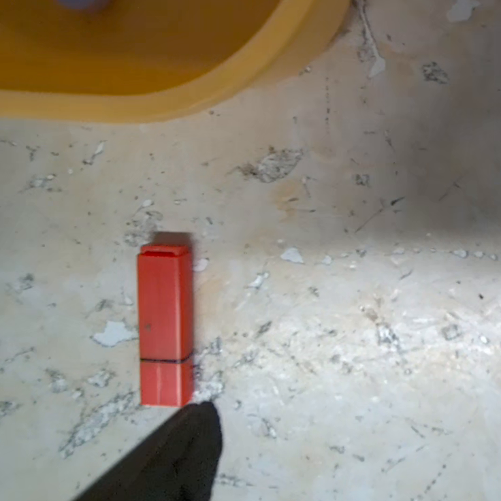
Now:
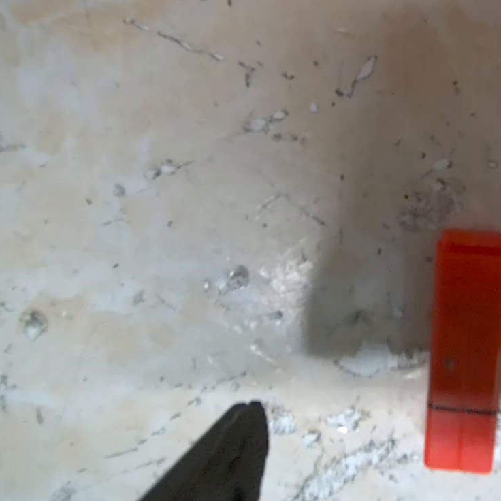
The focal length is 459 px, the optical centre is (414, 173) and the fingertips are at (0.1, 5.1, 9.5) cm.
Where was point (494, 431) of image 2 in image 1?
[191, 379]
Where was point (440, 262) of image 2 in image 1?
[139, 263]
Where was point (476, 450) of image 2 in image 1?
[171, 390]
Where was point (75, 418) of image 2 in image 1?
out of view
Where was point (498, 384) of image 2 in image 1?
[189, 345]
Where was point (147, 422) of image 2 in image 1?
out of view
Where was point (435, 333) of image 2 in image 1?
[139, 309]
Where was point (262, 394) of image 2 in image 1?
[44, 363]
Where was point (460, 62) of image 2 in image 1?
[153, 142]
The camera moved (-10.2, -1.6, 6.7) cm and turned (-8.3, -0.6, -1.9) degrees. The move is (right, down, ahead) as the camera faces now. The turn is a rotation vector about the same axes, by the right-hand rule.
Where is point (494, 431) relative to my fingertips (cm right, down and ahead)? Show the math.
Match in image 1: (191, 379)
Lens distortion: small
Corrected for the turn = (191, 379) rotated by (8.3, 0.6, 1.9) degrees = (203, 296)
Parallax in x = 203 - 494 = -291 px
Pixels from centre = 203 - 414 = -211 px
Depth = (focal length * move right - pixels from centre * move ahead) / parallax = (459 * (-10.2) - (-211) * 6.7) / (-291) = (-4681.8 - (-1413.7)) / (-291) = -3268.1 / (-291) = 11.2 cm
Right of the camera ~ 1.9 cm
Down from the camera ~ 5.9 cm
Offset = (right, down, depth) - fingertips = (1.9, 5.9, 11.2) - (0.1, 5.1, 9.5) = (1.8, 0.8, 1.7) cm
Between the fingers? maybe
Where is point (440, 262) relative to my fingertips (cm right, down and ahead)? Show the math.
Match in image 1: (139, 263)
Lens distortion: small
Corrected for the turn = (139, 263) rotated by (8.3, 0.6, 1.9) degrees = (148, 186)
Parallax in x = 148 - 440 = -292 px
Pixels from centre = 148 - 414 = -266 px
Depth = (focal length * move right - pixels from centre * move ahead) / parallax = (459 * (-10.2) - (-266) * 6.7) / (-292) = (-4681.8 - (-1782.2)) / (-292) = -2899.6 / (-292) = 9.9 cm
Right of the camera = (x - centre x) * depth / focal length = (440 - 414) * 9.9 / 459 = 0.6 cm
Down from the camera = (y - centre y) * depth / focal length = (262 - 173) * 9.9 / 459 = 1.9 cm
Offset = (right, down, depth) - fingertips = (0.6, 1.9, 9.9) - (0.1, 5.1, 9.5) = (0.5, -3.2, 0.4) cm
Between the fingers? no
